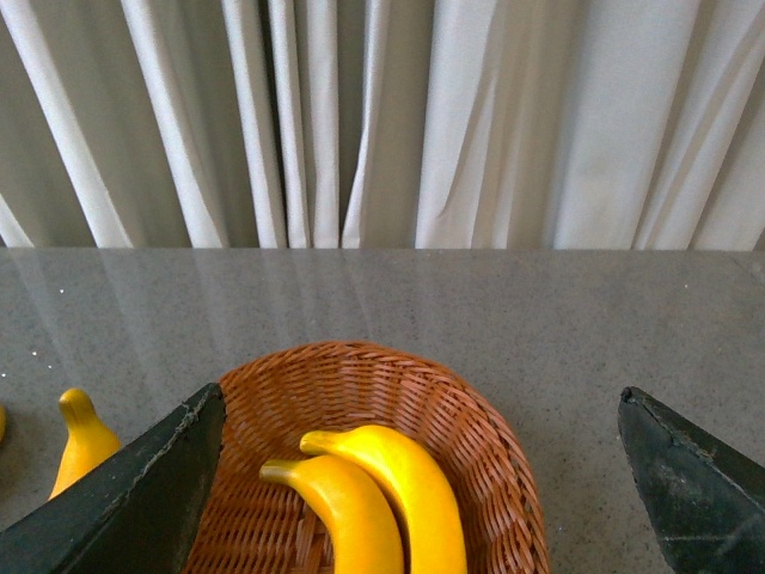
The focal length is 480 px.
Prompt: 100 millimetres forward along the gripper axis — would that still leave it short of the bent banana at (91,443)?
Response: yes

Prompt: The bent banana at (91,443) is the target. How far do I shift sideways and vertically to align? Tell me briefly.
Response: 193 millimetres left and 163 millimetres down in the gripper's frame.

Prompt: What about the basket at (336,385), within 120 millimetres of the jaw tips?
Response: no

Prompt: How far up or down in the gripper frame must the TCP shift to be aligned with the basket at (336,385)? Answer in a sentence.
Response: For the arm to point straight at the basket at (336,385), its up/down shift in the gripper's own frame is 183 millimetres down.

